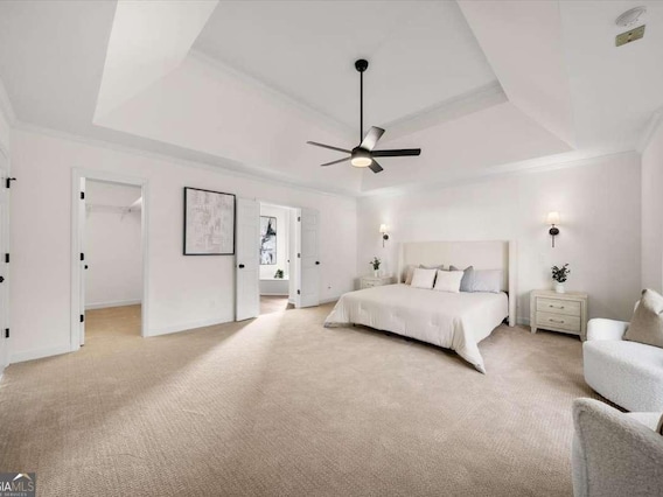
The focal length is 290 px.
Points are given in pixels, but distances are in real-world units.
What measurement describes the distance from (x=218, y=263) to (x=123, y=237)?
3663 mm

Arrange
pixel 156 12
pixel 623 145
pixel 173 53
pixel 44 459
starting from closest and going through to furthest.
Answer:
pixel 44 459 → pixel 156 12 → pixel 173 53 → pixel 623 145

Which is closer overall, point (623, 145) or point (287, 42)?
point (287, 42)

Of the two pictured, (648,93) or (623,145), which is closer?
(648,93)

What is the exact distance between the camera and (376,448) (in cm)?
177

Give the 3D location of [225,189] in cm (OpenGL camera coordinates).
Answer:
(-176, 99, -485)

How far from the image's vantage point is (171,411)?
2.21 m

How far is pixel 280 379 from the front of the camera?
107 inches

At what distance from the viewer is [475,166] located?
450 centimetres

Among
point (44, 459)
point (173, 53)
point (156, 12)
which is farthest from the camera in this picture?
point (173, 53)

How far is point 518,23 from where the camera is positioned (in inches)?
88.0

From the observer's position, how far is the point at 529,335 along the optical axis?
400 cm

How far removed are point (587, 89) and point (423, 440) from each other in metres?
3.21

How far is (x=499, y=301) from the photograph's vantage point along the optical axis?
408 centimetres

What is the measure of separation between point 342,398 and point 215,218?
347 cm

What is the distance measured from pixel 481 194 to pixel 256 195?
4067 mm

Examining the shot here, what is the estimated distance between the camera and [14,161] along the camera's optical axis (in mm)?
3188

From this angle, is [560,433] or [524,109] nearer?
[560,433]

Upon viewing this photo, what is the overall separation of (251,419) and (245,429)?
0.12m

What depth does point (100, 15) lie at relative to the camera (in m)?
1.76

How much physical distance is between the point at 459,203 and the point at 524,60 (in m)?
2.99

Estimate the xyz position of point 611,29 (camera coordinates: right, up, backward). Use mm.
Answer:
(1868, 1461, -1889)

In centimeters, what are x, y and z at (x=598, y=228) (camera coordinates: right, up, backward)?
(379, 29, -402)
